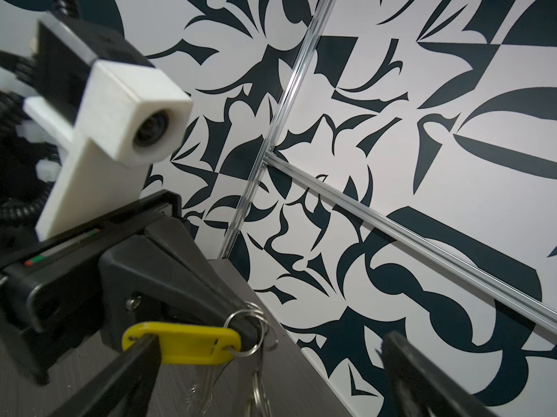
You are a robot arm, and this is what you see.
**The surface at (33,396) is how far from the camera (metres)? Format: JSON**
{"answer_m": 0.33}

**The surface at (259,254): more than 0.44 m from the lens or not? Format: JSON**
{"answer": true}

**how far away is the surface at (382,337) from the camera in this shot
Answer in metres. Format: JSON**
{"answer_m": 0.57}

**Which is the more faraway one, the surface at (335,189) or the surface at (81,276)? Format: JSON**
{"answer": "surface at (335,189)"}

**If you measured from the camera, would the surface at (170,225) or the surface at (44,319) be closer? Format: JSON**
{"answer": "surface at (44,319)"}

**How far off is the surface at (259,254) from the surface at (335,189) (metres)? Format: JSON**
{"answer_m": 0.37}

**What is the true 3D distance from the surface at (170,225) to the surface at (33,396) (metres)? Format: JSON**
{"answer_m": 0.44}

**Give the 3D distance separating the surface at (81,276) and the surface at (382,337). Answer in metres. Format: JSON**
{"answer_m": 0.63}

